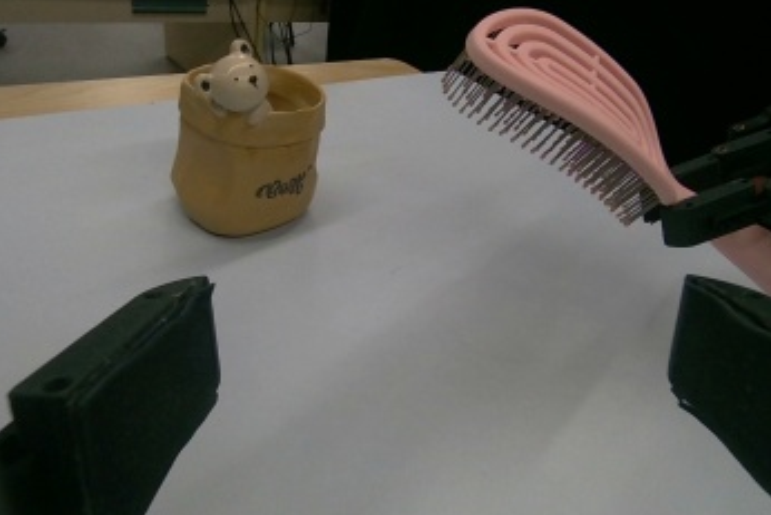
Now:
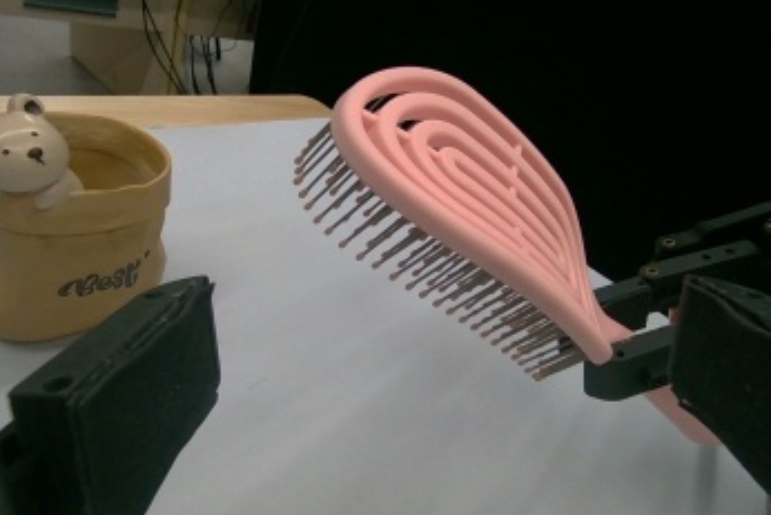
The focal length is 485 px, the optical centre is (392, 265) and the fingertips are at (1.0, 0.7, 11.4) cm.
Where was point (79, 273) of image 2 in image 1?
[269, 178]
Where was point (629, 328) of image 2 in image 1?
[697, 192]
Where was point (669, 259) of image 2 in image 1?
[739, 139]
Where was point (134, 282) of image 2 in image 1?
[301, 191]
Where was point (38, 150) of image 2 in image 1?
[255, 77]
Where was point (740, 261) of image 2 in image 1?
out of view
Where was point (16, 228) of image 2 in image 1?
[233, 141]
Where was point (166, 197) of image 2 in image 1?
[322, 122]
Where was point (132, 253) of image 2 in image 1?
[301, 165]
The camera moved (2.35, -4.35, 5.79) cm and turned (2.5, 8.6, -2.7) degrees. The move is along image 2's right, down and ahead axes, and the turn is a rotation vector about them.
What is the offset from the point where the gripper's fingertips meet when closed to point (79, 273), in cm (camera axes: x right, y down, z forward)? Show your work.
Match in image 1: (269, 178)
Lens distortion: small
Without the rotation = (269, 178) rotated by (-2.5, -8.6, 2.7) degrees = (193, 188)
Shift in x = 193 - 79 = 114 px
Pixels from centre = 193 - 392 = -199 px
Depth = (focal length × move right - pixels from centre × move ahead) / shift = (485 × 2.35 - (-199) × 5.79) / 114 = (1139.75 - (-1152.21)) / 114 = 2291.96 / 114 = 20.1 cm
Right of the camera = (x - centre x) × depth / focal length = (79 - 392) × 20.1 / 485 = -13.0 cm
Down from the camera = (y - centre y) × depth / focal length = (273 - 265) × 20.1 / 485 = 0.3 cm
From the fingertips = (right, down, depth) - fingertips = (-13.0, 0.3, 20.1) - (1.0, 0.7, 11.4) = (-14.0, -0.4, 8.7) cm
Is that point where the fingertips would close? no
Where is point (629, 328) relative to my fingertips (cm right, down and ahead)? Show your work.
Match in image 1: (697, 192)
Lens distortion: small
Without the rotation = (697, 192) rotated by (-2.5, -8.6, 2.7) degrees = (605, 230)
Shift in y = 230 - 328 = -98 px
Pixels from centre = 230 - 265 = -35 px
Depth = (focal length × move down - pixels from centre × move ahead) / shift = (485 × (-4.35) - (-35) × 5.79) / (-98) = (-2109.75 - (-202.65)) / (-98) = -1907.1 / (-98) = 19.5 cm
Right of the camera = (x - centre x) × depth / focal length = (629 - 392) × 19.5 / 485 = 9.5 cm
Down from the camera = (y - centre y) × depth / focal length = (328 - 265) × 19.5 / 485 = 2.5 cm
From the fingertips = (right, down, depth) - fingertips = (9.5, 2.5, 19.5) - (1.0, 0.7, 11.4) = (8.5, 1.8, 8.1) cm
Is that point where the fingertips would close? no
